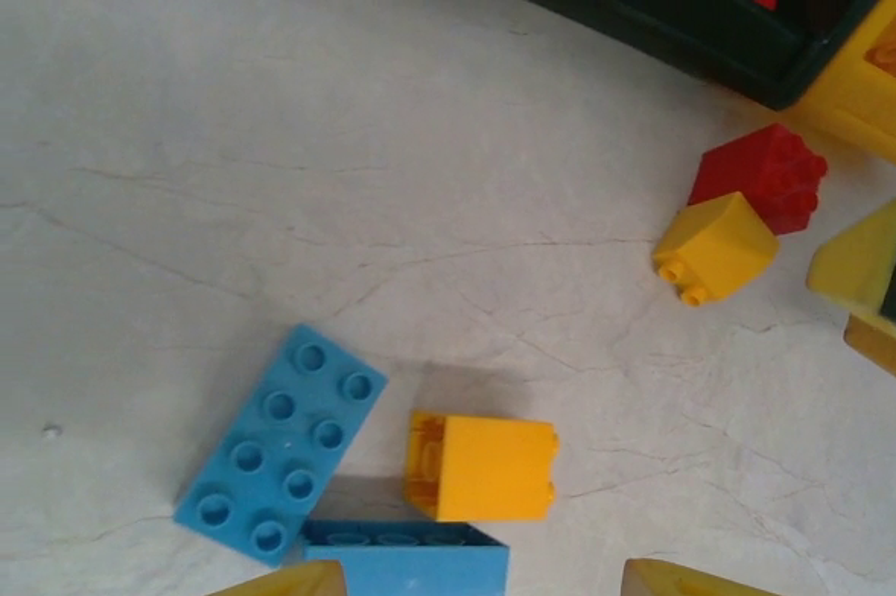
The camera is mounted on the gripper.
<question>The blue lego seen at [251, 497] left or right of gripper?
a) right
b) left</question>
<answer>b</answer>
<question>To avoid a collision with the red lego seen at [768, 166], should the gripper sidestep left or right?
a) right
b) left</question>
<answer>b</answer>
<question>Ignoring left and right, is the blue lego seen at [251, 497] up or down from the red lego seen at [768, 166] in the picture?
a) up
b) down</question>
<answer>b</answer>
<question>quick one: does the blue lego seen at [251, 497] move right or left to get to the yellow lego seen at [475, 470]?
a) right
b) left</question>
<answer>a</answer>
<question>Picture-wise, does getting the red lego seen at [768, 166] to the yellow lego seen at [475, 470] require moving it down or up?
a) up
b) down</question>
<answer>b</answer>
